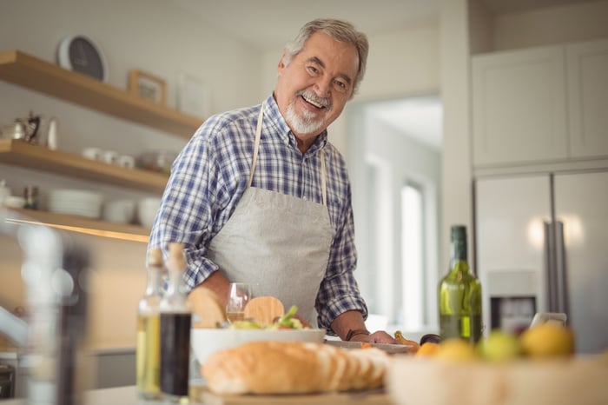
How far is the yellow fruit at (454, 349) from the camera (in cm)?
72.8
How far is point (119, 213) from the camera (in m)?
3.736
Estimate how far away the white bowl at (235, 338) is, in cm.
112.3
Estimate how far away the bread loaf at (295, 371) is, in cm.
93.2
